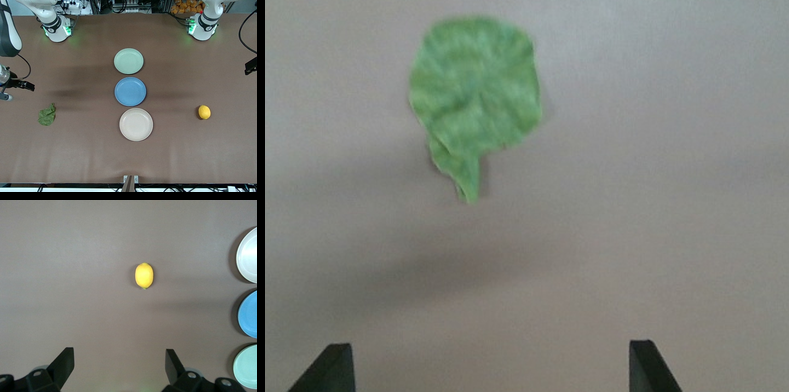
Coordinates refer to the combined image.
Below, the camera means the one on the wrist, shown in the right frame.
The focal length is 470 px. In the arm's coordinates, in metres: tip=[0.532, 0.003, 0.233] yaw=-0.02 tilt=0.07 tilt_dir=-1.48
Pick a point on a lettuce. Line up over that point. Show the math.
Lettuce: pixel (474, 97)
Spot straight below the gripper: (506, 195)
Offset right in the image ≈ -0.024 m
Offset up in the image ≈ 0.083 m
Image right, in the arm's axes = (cos(yaw), sin(yaw)) = (cos(-0.02), sin(-0.02)) = (1.000, -0.020)
Image up, in the arm's axes = (-sin(yaw), cos(yaw)) = (0.020, 1.000)
Move = offset right × image right + offset up × image up = -0.024 × (1.000, -0.020) + 0.083 × (0.020, 1.000) = (-0.022, 0.083) m
Target = tip + move = (0.532, 0.003) + (-0.022, 0.083) = (0.510, 0.086) m
Length of the move = √((-0.022)² + 0.083²) = 0.086 m
Lined up before the move (within 0.02 m)? 0.086 ≥ 0.02, so no
